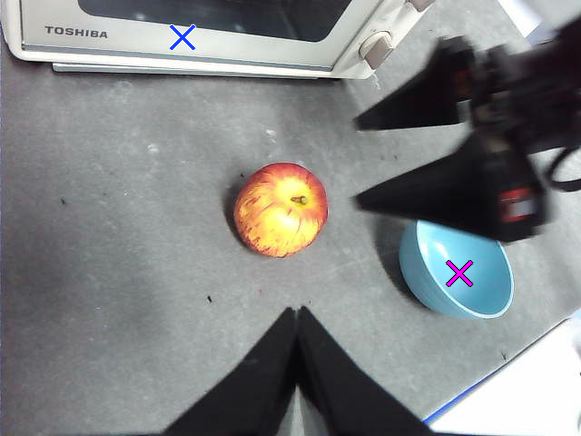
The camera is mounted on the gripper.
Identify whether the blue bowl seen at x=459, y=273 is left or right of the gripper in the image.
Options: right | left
right
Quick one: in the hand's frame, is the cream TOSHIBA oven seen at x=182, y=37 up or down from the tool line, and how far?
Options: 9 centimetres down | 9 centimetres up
9 centimetres up
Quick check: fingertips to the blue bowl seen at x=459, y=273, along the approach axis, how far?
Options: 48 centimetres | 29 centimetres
29 centimetres
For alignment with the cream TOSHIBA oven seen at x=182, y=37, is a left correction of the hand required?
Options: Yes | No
Yes
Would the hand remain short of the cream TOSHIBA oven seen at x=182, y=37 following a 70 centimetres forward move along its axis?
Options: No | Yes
No
